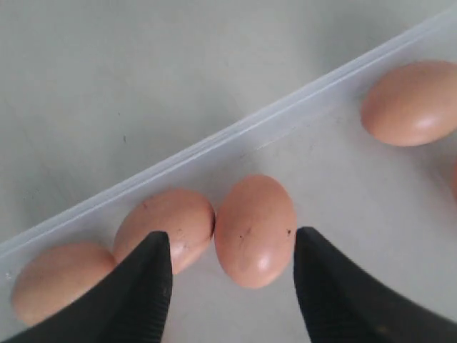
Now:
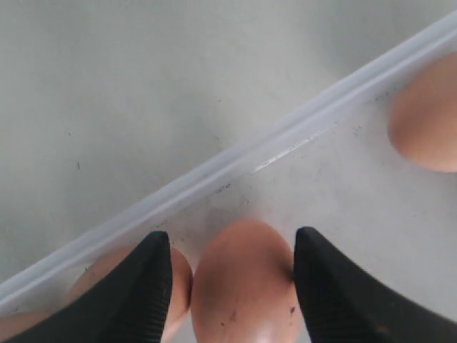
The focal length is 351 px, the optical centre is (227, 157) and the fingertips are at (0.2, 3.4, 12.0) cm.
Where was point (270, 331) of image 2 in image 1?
[274, 243]
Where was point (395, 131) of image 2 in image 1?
[365, 117]
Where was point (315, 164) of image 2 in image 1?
[307, 142]
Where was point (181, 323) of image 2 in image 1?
[205, 247]
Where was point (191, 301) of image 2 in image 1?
[214, 230]
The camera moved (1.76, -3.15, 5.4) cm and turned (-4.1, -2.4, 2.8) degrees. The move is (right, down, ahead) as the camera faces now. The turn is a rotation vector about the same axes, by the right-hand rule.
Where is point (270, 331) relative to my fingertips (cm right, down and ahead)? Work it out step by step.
In image 1: (274, 243)
Lens distortion: small
Without the rotation = (274, 243) rotated by (4.1, 2.4, -2.8) degrees = (292, 215)
Shift in y = 215 - 331 = -116 px
Pixels from centre = 215 - 157 = 58 px
Depth = (focal length * move down - pixels from centre * move ahead) / shift = (351 * (-3.15) - 58 * 5.4) / (-116) = (-1105.65 - 313.2) / (-116) = -1418.85 / (-116) = 12.2 cm
Right of the camera = (x - centre x) * depth / focal length = (270 - 227) * 12.2 / 351 = 1.5 cm
Down from the camera = (y - centre y) * depth / focal length = (331 - 157) * 12.2 / 351 = 6.0 cm
From the fingertips = (right, down, depth) - fingertips = (1.5, 6.0, 12.2) - (0.2, 3.4, 12.0) = (1.3, 2.6, 0.2) cm
Would the fingertips close on that exact spot? no
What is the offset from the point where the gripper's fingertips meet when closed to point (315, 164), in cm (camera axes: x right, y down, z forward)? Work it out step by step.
In image 1: (307, 142)
Lens distortion: small
Without the rotation = (307, 142) rotated by (4.1, 2.4, -2.8) degrees = (322, 112)
Shift in y = 112 - 164 = -52 px
Pixels from centre = 112 - 157 = -45 px
Depth = (focal length * move down - pixels from centre * move ahead) / shift = (351 * (-3.15) - (-45) * 5.4) / (-52) = (-1105.65 - (-243)) / (-52) = -862.65 / (-52) = 16.6 cm
Right of the camera = (x - centre x) * depth / focal length = (315 - 227) * 16.6 / 351 = 4.2 cm
Down from the camera = (y - centre y) * depth / focal length = (164 - 157) * 16.6 / 351 = 0.3 cm
From the fingertips = (right, down, depth) - fingertips = (4.2, 0.3, 16.6) - (0.2, 3.4, 12.0) = (4.0, -3.1, 4.6) cm
Would the fingertips close on that exact spot? no
